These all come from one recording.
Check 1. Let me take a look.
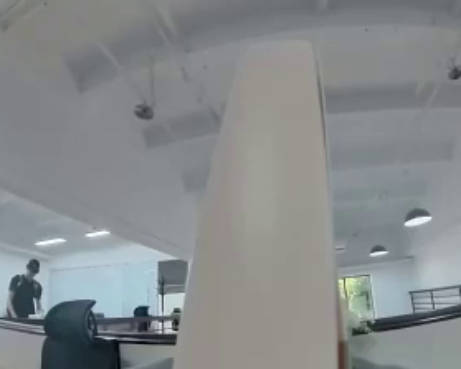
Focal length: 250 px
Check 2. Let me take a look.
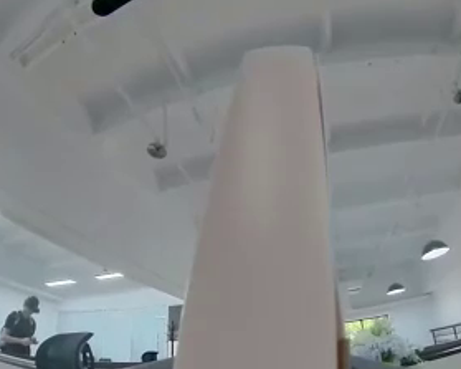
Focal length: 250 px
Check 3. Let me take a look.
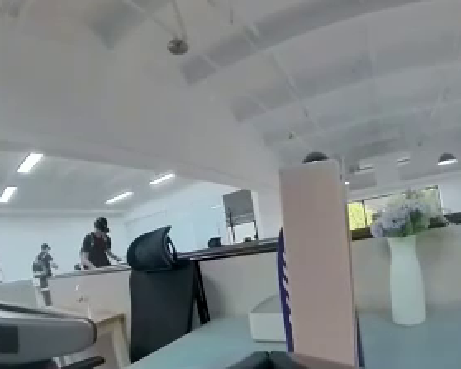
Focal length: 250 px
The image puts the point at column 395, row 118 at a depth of 4.56 m.
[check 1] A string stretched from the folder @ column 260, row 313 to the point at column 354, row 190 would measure 5.38 m.
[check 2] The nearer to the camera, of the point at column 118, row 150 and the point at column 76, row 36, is the point at column 76, row 36.
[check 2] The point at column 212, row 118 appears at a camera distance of 3.15 m.
